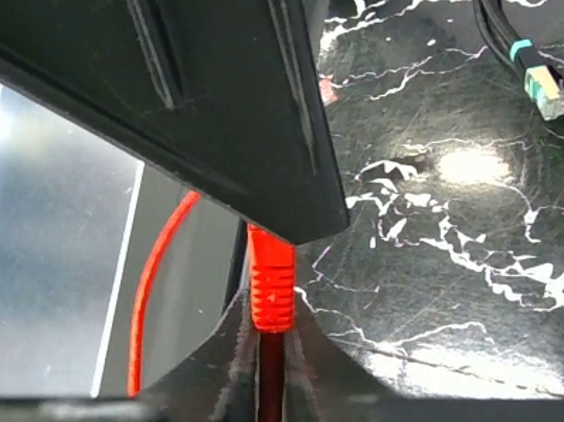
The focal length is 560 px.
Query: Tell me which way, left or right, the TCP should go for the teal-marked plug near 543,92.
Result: right
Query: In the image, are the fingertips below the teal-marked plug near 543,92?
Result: yes
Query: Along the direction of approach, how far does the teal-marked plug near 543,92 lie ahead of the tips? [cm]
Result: 11.8 cm
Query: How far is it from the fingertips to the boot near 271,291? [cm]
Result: 3.9 cm
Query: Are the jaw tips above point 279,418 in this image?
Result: yes
